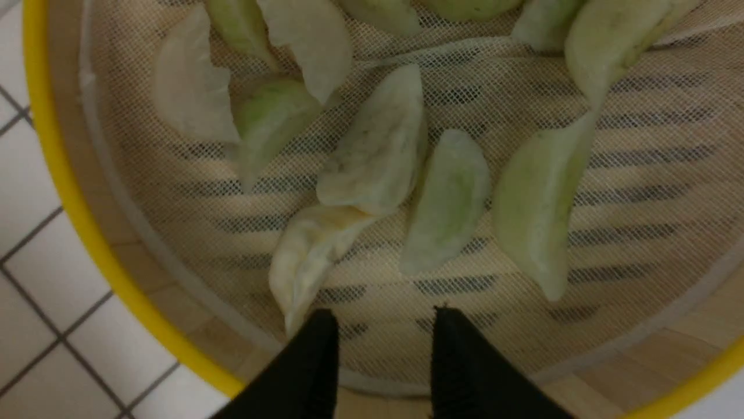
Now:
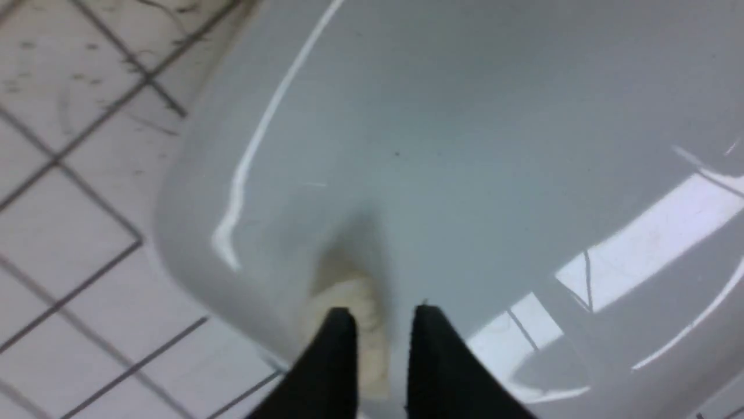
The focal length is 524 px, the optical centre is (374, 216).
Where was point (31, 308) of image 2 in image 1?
out of view
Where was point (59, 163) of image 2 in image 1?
out of view
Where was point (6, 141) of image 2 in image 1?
out of view
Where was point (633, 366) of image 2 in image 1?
out of view
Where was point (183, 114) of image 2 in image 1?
out of view
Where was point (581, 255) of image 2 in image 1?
out of view
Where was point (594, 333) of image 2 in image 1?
out of view
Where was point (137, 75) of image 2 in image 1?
out of view
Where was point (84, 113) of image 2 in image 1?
out of view
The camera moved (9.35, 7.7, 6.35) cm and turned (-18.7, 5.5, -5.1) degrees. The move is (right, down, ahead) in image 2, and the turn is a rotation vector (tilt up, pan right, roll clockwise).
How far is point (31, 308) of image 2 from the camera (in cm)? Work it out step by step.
Same point in image 1: out of view, so can't triangulate
Estimated depth ≈ 20.5 cm
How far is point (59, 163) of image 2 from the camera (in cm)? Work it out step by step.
Same point in image 1: out of view, so can't triangulate
Estimated depth ≈ 18.5 cm
